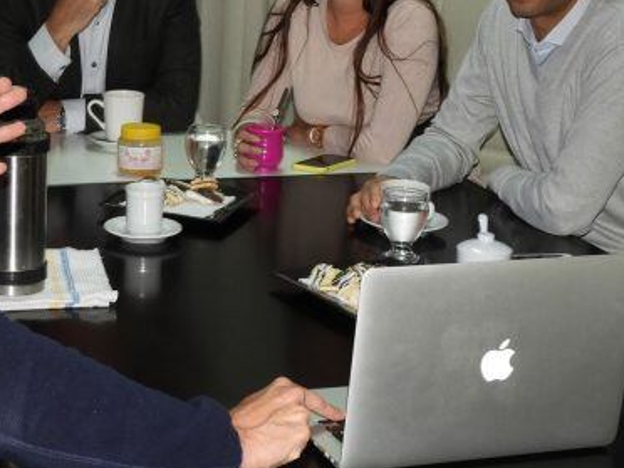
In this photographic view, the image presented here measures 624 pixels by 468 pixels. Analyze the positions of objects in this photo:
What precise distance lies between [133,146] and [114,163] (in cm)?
16

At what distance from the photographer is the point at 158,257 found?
1896mm

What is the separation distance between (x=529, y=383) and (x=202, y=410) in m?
0.32

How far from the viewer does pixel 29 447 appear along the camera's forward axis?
108 centimetres

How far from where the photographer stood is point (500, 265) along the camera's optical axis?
123 cm

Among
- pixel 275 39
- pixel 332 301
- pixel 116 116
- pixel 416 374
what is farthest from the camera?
pixel 275 39

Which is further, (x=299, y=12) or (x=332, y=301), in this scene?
(x=299, y=12)

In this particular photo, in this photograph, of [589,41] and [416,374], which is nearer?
[416,374]

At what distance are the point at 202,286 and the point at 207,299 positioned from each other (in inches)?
2.2

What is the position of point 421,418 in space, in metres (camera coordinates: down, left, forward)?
(0.17, -0.10, 1.24)

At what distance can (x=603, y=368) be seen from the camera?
1318mm

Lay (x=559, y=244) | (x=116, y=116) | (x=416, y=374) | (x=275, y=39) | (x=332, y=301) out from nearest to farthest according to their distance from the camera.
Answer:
(x=416, y=374) → (x=332, y=301) → (x=559, y=244) → (x=116, y=116) → (x=275, y=39)

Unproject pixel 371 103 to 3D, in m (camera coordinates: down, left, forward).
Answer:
(-0.30, -0.14, 3.00)

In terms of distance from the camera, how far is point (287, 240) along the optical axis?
202 centimetres

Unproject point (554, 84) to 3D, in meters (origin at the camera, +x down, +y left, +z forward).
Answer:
(-0.30, -0.48, 2.62)

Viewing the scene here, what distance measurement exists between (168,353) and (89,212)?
2.09 feet

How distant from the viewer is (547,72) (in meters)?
2.64

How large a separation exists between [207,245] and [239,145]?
0.57 metres

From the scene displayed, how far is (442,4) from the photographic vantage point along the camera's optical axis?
11.0 ft

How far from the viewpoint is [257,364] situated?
1508 millimetres

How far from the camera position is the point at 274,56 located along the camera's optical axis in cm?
315

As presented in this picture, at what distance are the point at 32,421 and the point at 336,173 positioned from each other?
1454 mm

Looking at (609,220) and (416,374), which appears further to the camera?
(609,220)
